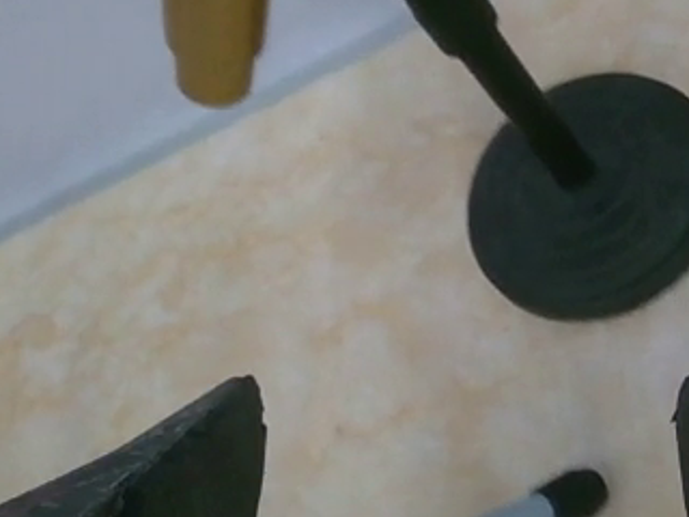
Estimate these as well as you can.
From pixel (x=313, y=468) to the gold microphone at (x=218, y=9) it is eight inches.
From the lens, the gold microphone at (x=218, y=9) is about eleven inches away.
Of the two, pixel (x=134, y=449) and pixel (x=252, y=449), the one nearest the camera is pixel (x=134, y=449).
